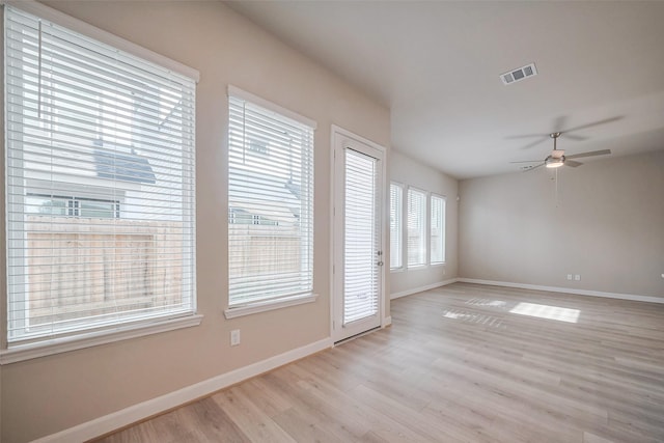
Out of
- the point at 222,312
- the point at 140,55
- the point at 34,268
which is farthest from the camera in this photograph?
the point at 222,312

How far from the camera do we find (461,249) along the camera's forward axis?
26.8 ft

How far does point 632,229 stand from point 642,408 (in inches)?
219

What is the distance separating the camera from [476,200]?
7910mm

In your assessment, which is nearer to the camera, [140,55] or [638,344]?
[140,55]

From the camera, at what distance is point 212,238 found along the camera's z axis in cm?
220

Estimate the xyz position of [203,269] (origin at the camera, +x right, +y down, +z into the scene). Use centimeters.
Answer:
(-98, 36, 215)

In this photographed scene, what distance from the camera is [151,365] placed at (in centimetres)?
190

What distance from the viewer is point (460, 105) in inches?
151

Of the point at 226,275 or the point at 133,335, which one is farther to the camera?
the point at 226,275

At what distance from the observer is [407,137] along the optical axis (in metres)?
5.12

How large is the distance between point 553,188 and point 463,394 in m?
6.58

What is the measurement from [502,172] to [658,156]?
2.69 metres

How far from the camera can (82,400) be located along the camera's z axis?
5.40 feet

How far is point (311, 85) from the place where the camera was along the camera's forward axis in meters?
2.98

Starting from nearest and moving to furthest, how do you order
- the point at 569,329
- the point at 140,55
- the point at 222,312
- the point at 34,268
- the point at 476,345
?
the point at 34,268
the point at 140,55
the point at 222,312
the point at 476,345
the point at 569,329

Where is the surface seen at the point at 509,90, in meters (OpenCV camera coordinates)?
(2.16, -1.59, 3.42)

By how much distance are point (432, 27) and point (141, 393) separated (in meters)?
3.59

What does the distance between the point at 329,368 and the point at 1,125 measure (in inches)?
110

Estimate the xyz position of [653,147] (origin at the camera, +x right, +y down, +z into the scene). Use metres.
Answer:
(6.16, -1.41, 5.40)

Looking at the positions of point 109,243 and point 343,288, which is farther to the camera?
point 343,288

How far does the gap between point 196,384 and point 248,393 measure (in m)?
0.40

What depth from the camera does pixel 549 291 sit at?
6.65 meters
